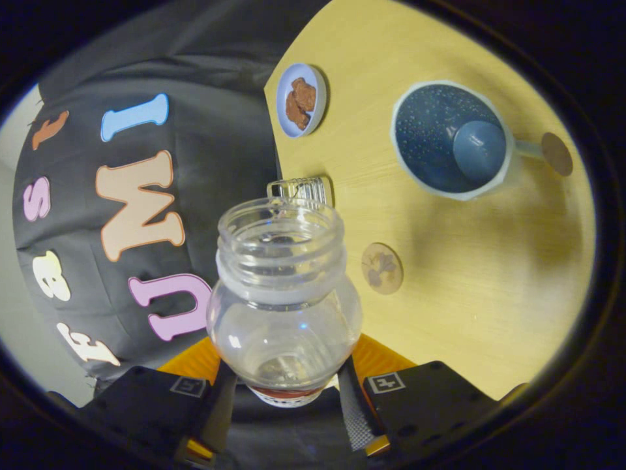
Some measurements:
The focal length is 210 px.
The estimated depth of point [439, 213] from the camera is 22.5 cm.
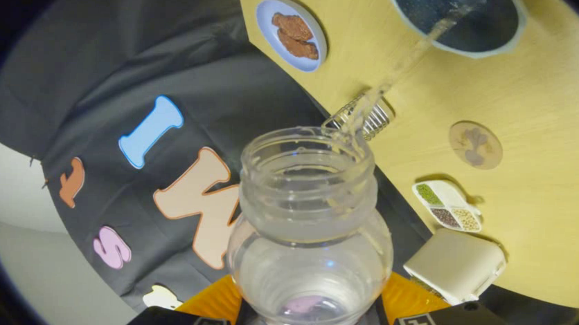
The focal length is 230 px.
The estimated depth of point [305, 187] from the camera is 6.8 cm.
